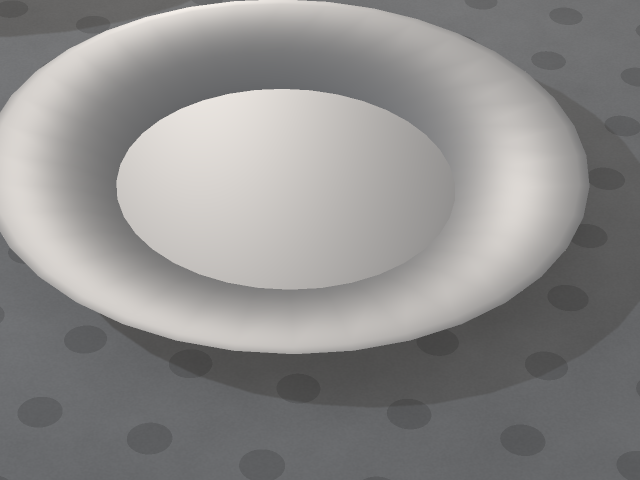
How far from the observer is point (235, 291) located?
0.529 metres

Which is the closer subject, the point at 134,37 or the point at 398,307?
the point at 398,307

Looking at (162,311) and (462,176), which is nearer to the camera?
(162,311)

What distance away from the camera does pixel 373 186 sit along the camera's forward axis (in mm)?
575

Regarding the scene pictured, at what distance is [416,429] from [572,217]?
0.091m

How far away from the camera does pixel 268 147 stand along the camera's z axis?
23.23 inches

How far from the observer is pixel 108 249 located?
1.761ft

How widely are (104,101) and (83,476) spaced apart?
15.8 cm

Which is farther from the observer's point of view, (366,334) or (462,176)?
(462,176)

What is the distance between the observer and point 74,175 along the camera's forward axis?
1.856 ft

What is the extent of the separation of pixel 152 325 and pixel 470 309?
0.286 ft

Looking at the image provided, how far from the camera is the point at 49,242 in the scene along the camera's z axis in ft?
1.752

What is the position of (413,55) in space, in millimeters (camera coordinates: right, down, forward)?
(31, -61, 621)

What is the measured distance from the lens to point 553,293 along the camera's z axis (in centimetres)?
54.3

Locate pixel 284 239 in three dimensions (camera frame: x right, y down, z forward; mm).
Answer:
(-11, 0, 553)

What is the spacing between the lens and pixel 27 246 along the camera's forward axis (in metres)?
0.530

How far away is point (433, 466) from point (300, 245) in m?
0.094

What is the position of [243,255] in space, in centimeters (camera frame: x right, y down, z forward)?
(-2.2, 0.5, 54.6)

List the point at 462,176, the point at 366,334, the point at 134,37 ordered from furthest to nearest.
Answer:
the point at 134,37 > the point at 462,176 > the point at 366,334

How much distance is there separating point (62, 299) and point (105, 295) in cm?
2.4

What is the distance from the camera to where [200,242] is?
0.551 m

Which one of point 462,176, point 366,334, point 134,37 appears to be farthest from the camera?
point 134,37
